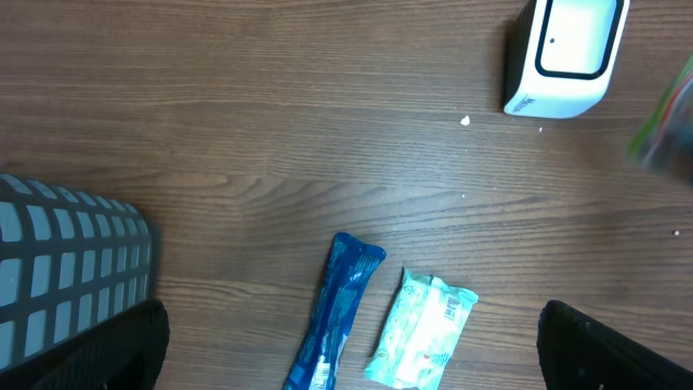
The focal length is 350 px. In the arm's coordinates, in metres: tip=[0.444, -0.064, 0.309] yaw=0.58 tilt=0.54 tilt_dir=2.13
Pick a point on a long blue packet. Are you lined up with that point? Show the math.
Long blue packet: pixel (357, 258)
Where the gripper would land: (343, 249)
Gap right in the image: about 0.016 m
Gap up in the image: about -0.008 m
Image right, in the arm's axes = (cos(yaw), sin(yaw)) = (cos(0.58), sin(0.58)) = (0.836, 0.548)
Image up, in the arm's axes = (-sin(yaw), cos(yaw)) = (-0.548, 0.836)
Move = gap right * image right + gap up * image up = 0.016 * (0.836, 0.548) + (-0.008) * (-0.548, 0.836) = (0.018, 0.002) m
New position = tip + move = (0.444, -0.064) + (0.018, 0.002) = (0.462, -0.062) m
Length of the move = sqrt(0.018^2 + 0.002^2) = 0.018 m
Lined up (within 0.02 m)? 0.018 < 0.02, so yes
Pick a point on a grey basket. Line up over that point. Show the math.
Grey basket: pixel (78, 238)
Where the gripper would land: (343, 249)
Gap right in the image: about -0.193 m
Gap up in the image: about 0.014 m
Image right, in the arm's axes = (cos(yaw), sin(yaw)) = (cos(0.58), sin(0.58)) = (0.836, 0.548)
Image up, in the arm's axes = (-sin(yaw), cos(yaw)) = (-0.548, 0.836)
Move = gap right * image right + gap up * image up = -0.193 * (0.836, 0.548) + 0.014 * (-0.548, 0.836) = (-0.169, -0.094) m
New position = tip + move = (0.444, -0.064) + (-0.169, -0.094) = (0.275, -0.158) m
Length of the move = sqrt((-0.169)^2 + (-0.094)^2) = 0.193 m
Lined up already (within 0.02 m)? 0.193 >= 0.02, so no
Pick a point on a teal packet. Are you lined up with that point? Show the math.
Teal packet: pixel (431, 308)
Where the gripper would land: (343, 249)
Gap right in the image: about 0.095 m
Gap up in the image: about -0.060 m
Image right, in the arm's axes = (cos(yaw), sin(yaw)) = (cos(0.58), sin(0.58)) = (0.836, 0.548)
Image up, in the arm's axes = (-sin(yaw), cos(yaw)) = (-0.548, 0.836)
Move = gap right * image right + gap up * image up = 0.095 * (0.836, 0.548) + (-0.060) * (-0.548, 0.836) = (0.112, 0.002) m
New position = tip + move = (0.444, -0.064) + (0.112, 0.002) = (0.556, -0.062) m
Length of the move = sqrt(0.112^2 + 0.002^2) = 0.112 m
Lined up (within 0.02 m)? 0.112 >= 0.02, so no
